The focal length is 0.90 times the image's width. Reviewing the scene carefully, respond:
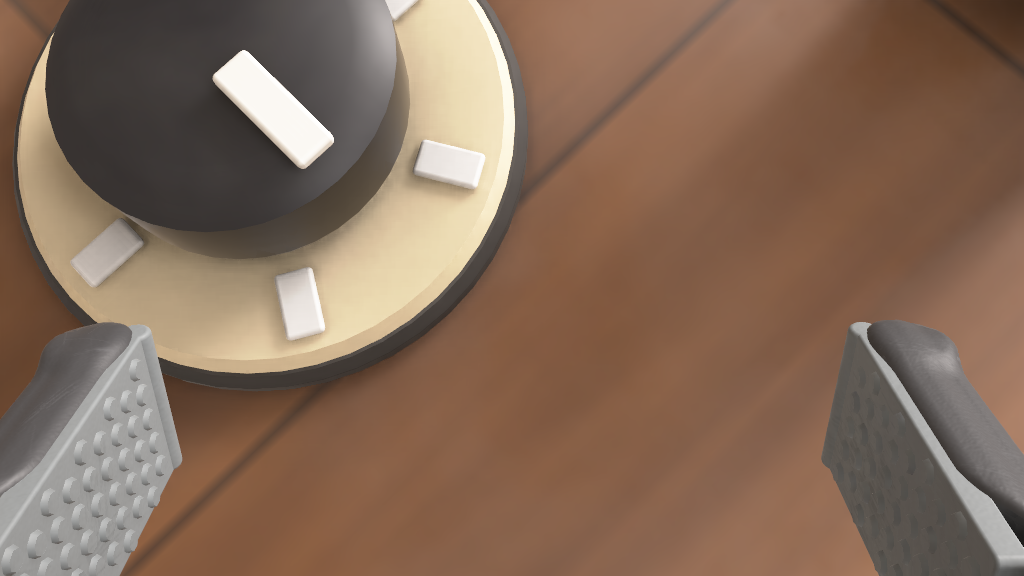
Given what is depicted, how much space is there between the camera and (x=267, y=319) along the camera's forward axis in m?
0.188

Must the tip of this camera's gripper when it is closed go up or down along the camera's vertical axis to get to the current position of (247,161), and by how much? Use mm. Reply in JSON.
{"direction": "up", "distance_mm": 37}

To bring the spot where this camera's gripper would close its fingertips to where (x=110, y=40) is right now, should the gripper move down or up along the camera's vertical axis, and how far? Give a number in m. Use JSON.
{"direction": "up", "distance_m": 0.060}

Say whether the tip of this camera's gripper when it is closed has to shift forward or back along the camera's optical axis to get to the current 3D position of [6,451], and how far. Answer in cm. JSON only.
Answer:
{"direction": "back", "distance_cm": 3.1}

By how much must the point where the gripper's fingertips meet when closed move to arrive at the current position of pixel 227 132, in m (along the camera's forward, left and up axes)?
(0.029, 0.049, 0.042)

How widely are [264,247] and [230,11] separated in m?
0.044

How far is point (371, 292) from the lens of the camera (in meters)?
0.189

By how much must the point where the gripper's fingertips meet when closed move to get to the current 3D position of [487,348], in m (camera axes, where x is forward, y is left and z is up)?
(0.060, 0.003, 0.002)

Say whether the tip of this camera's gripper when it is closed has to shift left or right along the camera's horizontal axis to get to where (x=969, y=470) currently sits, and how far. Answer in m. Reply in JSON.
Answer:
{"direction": "right", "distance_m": 0.052}

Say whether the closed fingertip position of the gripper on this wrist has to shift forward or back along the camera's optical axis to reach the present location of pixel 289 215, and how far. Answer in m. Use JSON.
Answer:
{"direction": "forward", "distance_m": 0.031}

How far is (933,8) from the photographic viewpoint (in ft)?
0.692

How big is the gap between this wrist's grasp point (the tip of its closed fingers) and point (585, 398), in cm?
6.0

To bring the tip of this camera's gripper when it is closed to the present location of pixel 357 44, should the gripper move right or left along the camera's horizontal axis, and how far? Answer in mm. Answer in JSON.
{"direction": "left", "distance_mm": 26}

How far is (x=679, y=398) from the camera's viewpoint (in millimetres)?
192

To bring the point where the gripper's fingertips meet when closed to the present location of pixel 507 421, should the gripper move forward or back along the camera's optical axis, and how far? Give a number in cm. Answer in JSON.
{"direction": "forward", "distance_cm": 5.7}

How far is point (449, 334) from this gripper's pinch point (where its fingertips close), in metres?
0.062

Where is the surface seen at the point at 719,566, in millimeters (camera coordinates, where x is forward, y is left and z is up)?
(184, -41, -55)

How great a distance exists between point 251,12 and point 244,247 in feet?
0.142

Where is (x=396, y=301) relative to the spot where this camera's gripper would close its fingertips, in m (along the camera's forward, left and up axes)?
(0.053, 0.022, 0.012)

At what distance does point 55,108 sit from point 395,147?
0.062m
